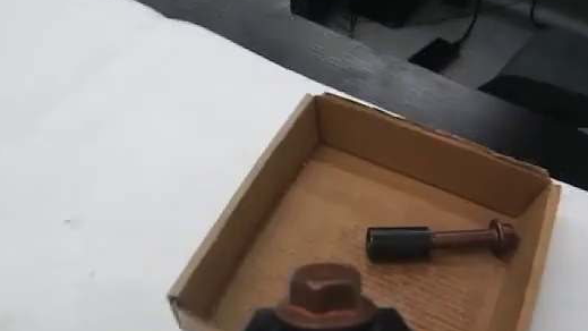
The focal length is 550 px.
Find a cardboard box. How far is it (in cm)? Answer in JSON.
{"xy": [348, 168], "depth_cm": 35.2}
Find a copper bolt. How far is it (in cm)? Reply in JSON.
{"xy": [325, 299], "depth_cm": 10.5}
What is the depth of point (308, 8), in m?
1.450
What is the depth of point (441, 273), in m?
0.309
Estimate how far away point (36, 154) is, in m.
0.346
